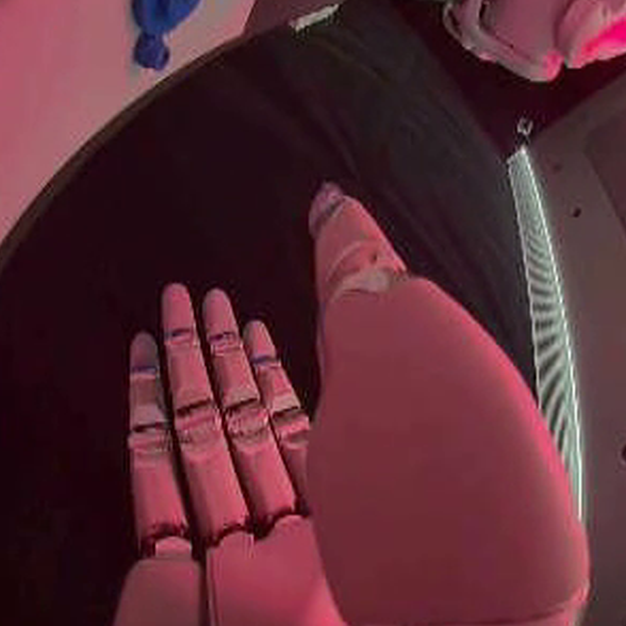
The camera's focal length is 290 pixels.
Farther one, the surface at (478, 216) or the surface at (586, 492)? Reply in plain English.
My answer is the surface at (478, 216).
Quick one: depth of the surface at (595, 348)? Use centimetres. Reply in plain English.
Approximately 105.1 centimetres.
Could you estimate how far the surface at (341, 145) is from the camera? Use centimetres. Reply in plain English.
87.0 centimetres.
